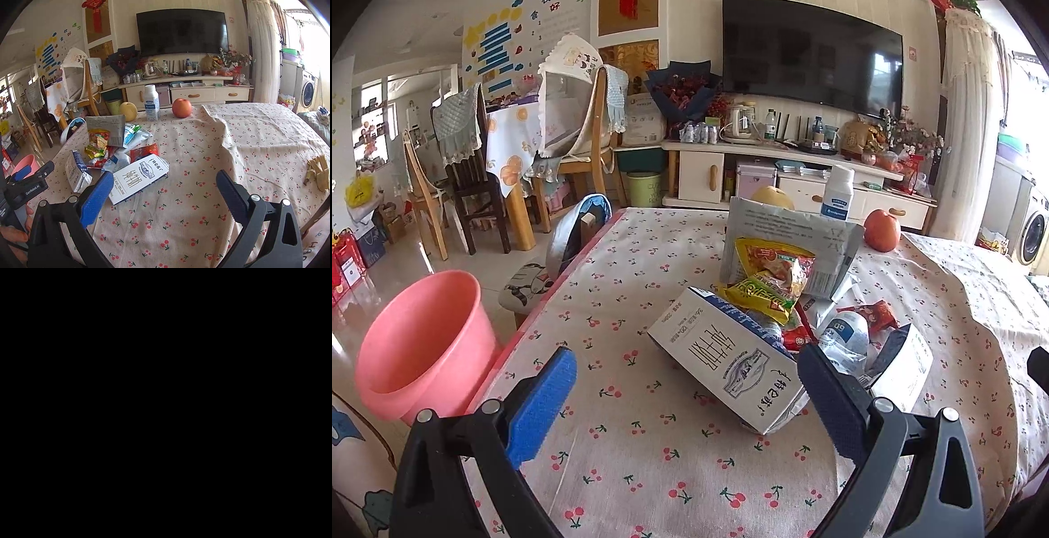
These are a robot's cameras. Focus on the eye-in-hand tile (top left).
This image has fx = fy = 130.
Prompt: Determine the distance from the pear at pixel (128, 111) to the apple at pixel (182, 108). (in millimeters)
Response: 209 millimeters

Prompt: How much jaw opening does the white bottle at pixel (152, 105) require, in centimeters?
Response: 5.5 centimeters

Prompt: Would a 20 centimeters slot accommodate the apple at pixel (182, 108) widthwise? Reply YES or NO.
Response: YES

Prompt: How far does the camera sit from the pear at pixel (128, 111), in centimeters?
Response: 47.7 centimeters

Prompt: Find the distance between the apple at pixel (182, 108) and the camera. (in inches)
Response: 17.9 inches

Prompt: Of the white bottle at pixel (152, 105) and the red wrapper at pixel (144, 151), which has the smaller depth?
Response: The red wrapper

